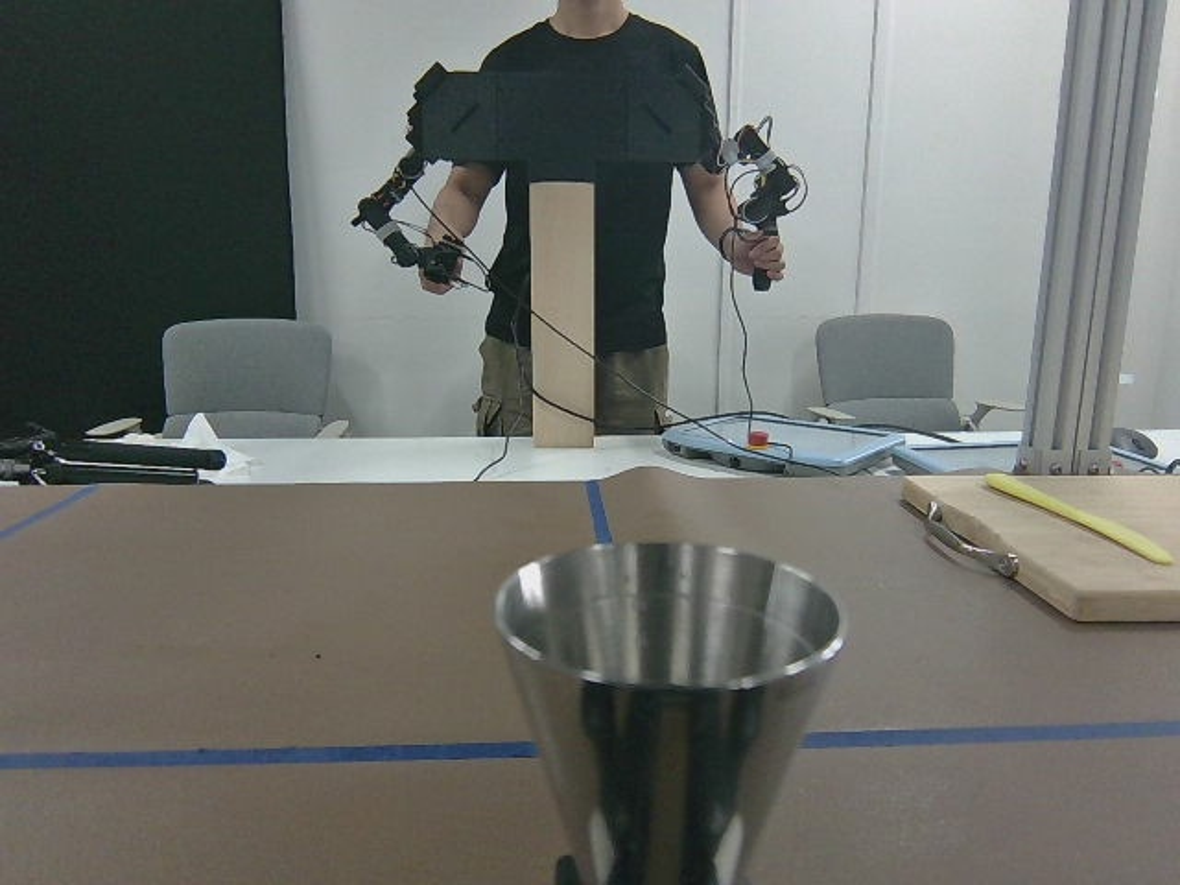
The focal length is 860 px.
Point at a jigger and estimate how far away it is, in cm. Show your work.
Pixel: (697, 729)
Endpoints: (528, 714), (806, 714)
Apparent size = 806 - 528 = 278 px
True size: about 6.0 cm
Distance = focal length * true size / apparent size = 860 * 6.0 / 278 = 18.6 cm
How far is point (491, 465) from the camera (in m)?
1.18
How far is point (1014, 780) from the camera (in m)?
0.30
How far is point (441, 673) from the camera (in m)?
0.38
